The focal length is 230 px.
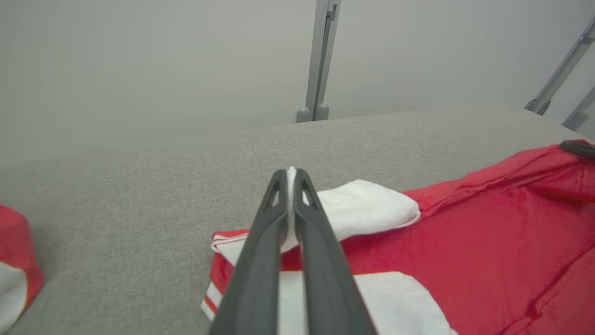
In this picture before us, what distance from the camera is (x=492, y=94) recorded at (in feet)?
2.756

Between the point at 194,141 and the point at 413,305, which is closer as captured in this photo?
the point at 413,305

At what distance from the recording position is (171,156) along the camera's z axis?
293mm

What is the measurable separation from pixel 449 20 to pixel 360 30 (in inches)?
10.92

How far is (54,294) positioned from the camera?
6.25 inches

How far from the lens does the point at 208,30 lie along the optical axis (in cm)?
46.7

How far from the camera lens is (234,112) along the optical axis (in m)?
0.600

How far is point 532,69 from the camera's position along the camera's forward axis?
81.1 cm

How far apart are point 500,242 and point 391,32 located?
57.4 cm

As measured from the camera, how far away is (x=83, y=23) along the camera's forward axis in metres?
0.400

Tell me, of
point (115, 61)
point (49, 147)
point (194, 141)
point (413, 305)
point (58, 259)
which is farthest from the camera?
point (49, 147)

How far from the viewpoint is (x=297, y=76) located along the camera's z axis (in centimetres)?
58.7

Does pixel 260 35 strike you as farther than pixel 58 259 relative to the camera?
Yes

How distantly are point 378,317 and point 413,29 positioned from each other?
70.0cm

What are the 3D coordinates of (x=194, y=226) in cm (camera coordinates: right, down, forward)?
(-9.6, 6.1, 20.9)

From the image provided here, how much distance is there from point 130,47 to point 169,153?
1.048 feet

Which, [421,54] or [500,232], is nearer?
[500,232]

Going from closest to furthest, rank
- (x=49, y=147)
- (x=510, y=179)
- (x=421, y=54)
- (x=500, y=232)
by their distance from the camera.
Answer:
(x=500, y=232)
(x=510, y=179)
(x=49, y=147)
(x=421, y=54)

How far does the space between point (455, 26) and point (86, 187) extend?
0.893 metres

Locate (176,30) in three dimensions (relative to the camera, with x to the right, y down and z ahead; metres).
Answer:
(-0.246, -0.268, 0.451)

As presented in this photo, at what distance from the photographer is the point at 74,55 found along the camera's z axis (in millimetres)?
427

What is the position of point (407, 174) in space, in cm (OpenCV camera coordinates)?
(13.5, 1.6, 27.8)

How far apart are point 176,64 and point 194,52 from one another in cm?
4.8
